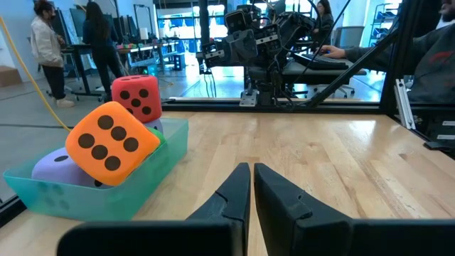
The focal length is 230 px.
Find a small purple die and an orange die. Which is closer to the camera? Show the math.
Small purple die: at (55, 169), depth ≈ 30.4 cm
Orange die: at (111, 142), depth ≈ 27.6 cm
Compare the depths: 27.6 < 30.4
Closer: orange die
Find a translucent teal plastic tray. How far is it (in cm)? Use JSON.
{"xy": [86, 203], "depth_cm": 29.8}
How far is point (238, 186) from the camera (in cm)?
8.0
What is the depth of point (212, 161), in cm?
46.7
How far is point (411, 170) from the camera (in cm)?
42.0
